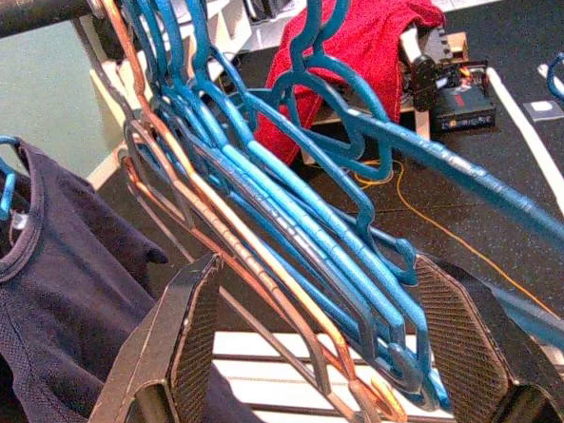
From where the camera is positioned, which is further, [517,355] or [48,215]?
[48,215]

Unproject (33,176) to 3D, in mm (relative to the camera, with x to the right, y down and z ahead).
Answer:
(-210, -30, 327)

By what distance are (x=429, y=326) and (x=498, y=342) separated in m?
0.031

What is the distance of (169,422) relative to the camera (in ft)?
0.236

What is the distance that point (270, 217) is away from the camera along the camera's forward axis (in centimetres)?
17.5

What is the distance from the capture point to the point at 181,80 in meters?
0.213

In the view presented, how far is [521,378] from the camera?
2.55 inches

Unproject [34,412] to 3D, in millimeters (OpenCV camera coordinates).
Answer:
(-143, 116, 223)

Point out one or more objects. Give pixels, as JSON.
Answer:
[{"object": "bunched hangers", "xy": [269, 188]}]

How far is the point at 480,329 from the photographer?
0.075 m

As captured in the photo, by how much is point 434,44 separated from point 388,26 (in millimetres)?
166

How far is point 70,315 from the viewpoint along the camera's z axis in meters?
0.285

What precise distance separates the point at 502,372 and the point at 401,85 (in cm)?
116.8

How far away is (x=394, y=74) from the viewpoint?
1.082 meters

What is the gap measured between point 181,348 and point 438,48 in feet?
4.168

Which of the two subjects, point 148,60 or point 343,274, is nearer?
point 343,274

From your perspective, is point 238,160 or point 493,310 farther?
point 238,160

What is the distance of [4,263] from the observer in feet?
0.845
